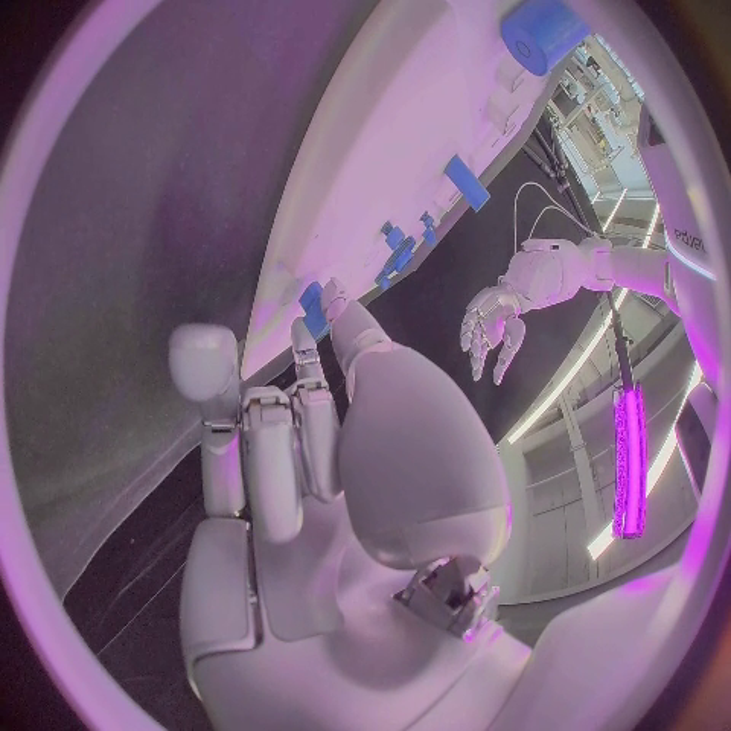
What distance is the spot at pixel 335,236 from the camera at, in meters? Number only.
0.092

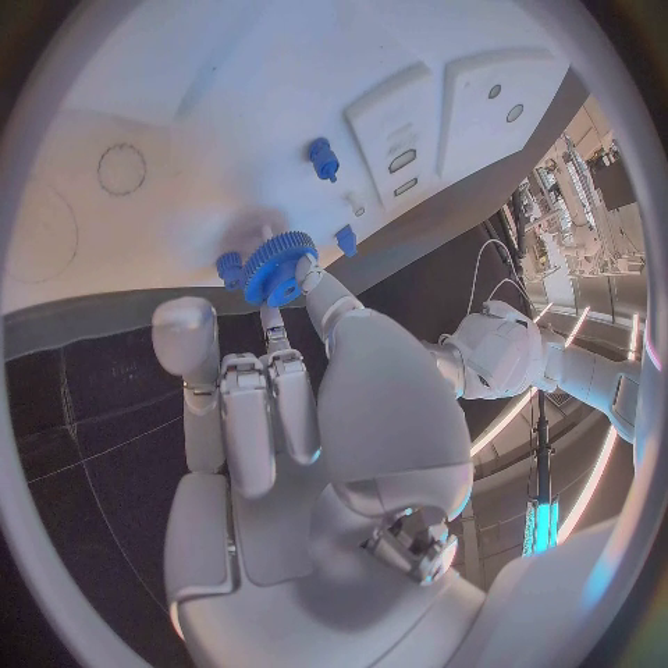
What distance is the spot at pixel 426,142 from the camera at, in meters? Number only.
0.102

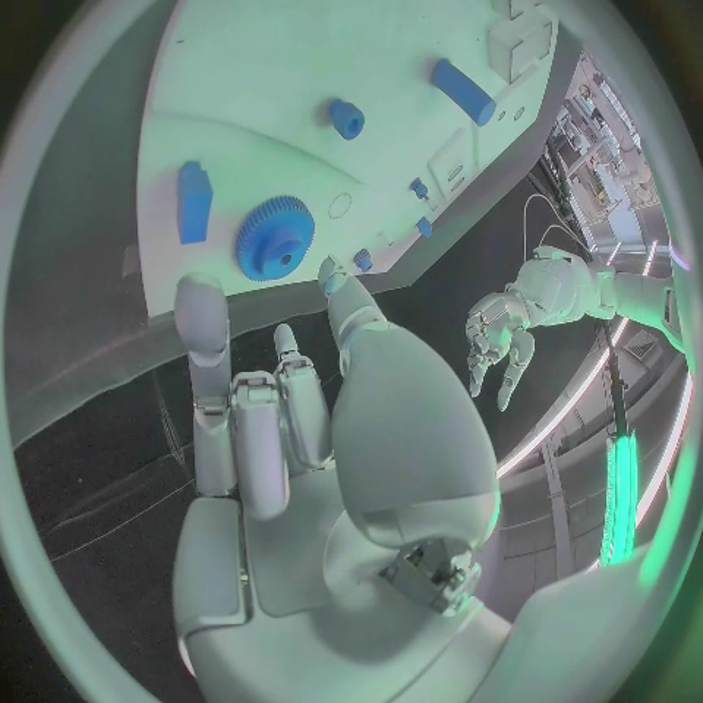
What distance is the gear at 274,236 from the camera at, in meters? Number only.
0.111

